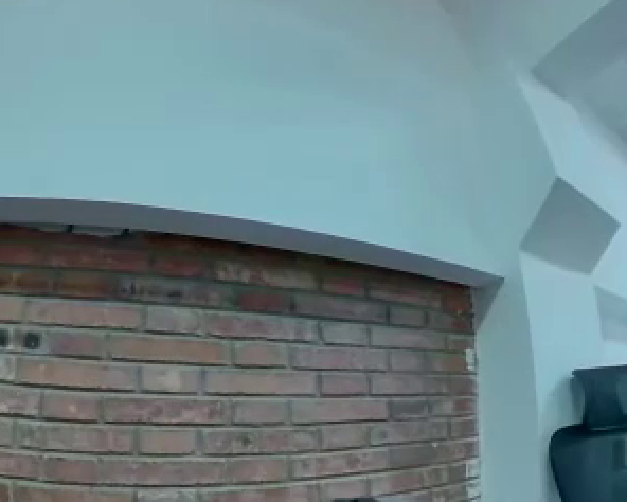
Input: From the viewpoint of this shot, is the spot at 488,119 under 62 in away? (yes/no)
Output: yes
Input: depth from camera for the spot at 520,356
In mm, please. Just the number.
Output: 652
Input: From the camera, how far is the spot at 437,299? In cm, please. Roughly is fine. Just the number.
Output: 82
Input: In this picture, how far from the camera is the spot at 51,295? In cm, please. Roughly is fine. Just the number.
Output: 53
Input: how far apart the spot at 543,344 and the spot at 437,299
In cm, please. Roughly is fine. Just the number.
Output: 30
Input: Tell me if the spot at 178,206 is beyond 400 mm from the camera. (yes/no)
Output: yes
